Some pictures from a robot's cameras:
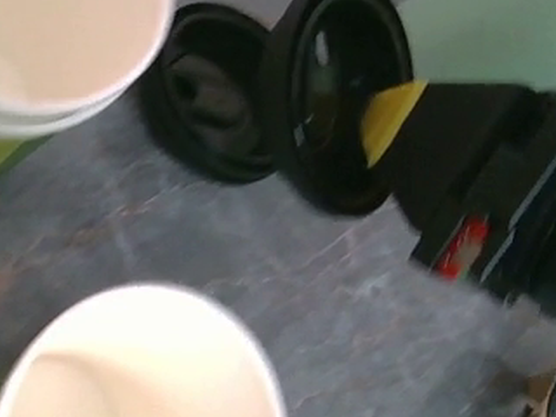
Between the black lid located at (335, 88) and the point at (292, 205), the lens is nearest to the black lid located at (335, 88).
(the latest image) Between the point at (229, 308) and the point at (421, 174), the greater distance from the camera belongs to the point at (229, 308).
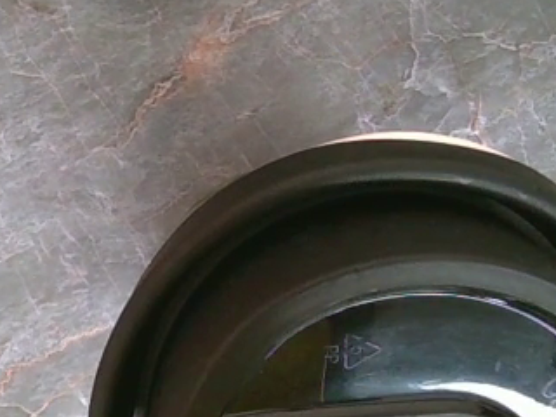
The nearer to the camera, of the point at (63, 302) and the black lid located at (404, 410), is the black lid located at (404, 410).
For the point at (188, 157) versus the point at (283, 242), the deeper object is the point at (188, 157).
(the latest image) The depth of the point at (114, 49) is 19.4 cm.
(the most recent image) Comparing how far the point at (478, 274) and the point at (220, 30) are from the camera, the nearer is the point at (478, 274).
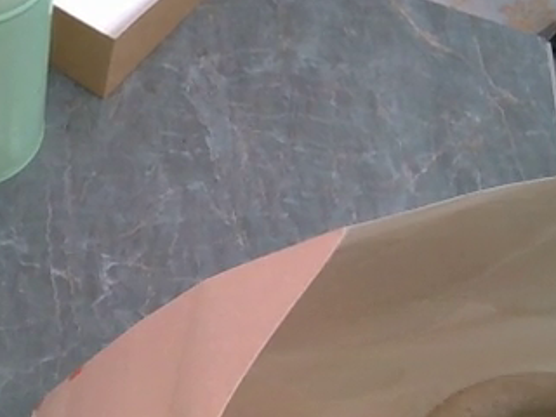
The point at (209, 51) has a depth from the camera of 53.0 cm.
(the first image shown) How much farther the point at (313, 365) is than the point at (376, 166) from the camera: 8.7 cm.
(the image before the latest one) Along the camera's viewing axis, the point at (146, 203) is 20.3 cm out.
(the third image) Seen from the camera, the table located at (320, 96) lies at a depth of 54.4 cm.
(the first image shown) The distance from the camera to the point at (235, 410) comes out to 21.4 cm.
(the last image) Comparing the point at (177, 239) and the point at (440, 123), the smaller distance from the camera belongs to the point at (177, 239).
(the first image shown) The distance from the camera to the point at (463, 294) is 43.0 cm.
